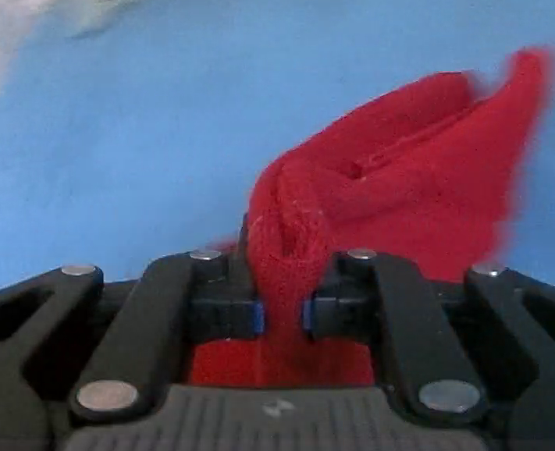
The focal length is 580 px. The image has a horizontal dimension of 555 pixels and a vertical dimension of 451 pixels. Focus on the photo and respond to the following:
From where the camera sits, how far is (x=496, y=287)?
0.291ft

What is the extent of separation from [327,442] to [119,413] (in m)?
0.023

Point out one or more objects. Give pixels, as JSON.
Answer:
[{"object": "red garment", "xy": [393, 170]}]

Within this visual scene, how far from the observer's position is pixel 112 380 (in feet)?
0.217

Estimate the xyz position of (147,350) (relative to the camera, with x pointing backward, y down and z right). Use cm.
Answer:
(-7.2, 1.6, -1.6)

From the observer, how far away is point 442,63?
0.425m

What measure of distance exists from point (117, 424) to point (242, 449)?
14mm

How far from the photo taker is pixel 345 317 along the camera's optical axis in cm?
9.9

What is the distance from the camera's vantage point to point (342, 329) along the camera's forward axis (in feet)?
0.330

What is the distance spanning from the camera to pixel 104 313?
0.089 meters

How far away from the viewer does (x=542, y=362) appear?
6.7cm

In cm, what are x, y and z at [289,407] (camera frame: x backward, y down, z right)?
(-6.4, 2.1, 0.1)

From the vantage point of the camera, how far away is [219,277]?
0.104 metres
